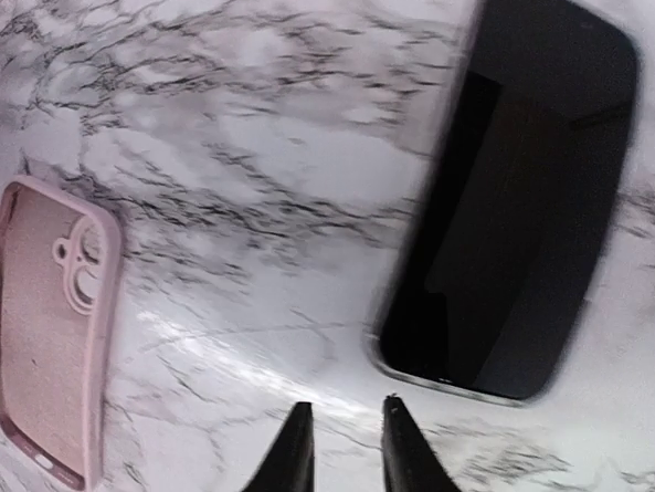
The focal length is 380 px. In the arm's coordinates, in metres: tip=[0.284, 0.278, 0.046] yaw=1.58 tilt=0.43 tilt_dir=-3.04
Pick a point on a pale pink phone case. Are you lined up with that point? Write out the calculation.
Pale pink phone case: at (60, 240)
Spot straight below the gripper: (351, 366)
Offset right in the image ≈ -0.125 m
Offset up in the image ≈ 0.044 m
Image right, in the arm's axes = (cos(yaw), sin(yaw)) = (cos(1.58), sin(1.58)) = (-0.009, 1.000)
Image up, in the arm's axes = (-sin(yaw), cos(yaw)) = (-1.000, -0.009)
Move = offset right × image right + offset up × image up = -0.125 × (-0.009, 1.000) + 0.044 × (-1.000, -0.009) = (-0.043, -0.125) m
Goal = tip + move = (0.284, 0.278) + (-0.043, -0.125) = (0.241, 0.153) m
Distance to move = √((-0.043)² + (-0.125)²) = 0.132 m
Lined up (within 0.02 m)? 0.132 ≥ 0.02, so no
